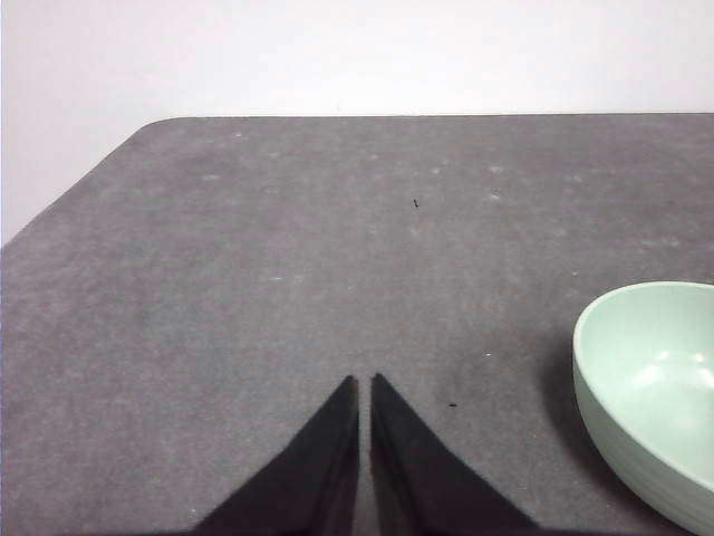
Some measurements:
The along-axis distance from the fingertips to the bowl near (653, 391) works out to 12.5 centimeters.
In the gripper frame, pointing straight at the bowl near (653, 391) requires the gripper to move down.
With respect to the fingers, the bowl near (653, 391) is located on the right.
